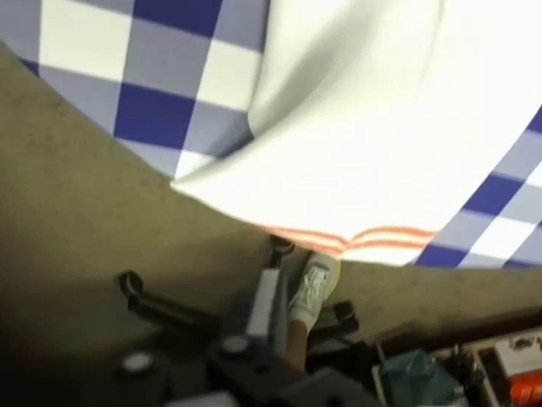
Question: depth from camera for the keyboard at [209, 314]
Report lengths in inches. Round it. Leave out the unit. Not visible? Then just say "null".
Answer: null

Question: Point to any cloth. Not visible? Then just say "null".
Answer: [404, 109]

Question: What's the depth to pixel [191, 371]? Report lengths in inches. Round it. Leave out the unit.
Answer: 5

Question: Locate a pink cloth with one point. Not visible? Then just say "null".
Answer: null

